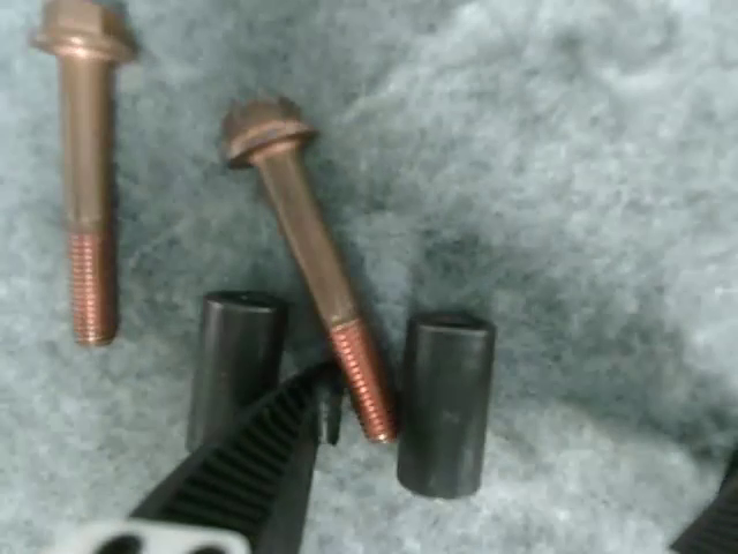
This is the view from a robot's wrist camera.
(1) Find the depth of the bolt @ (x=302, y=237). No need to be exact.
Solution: 108 millimeters
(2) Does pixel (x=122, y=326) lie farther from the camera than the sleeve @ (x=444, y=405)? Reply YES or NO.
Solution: YES
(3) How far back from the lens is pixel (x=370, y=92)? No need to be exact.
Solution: 109 millimeters
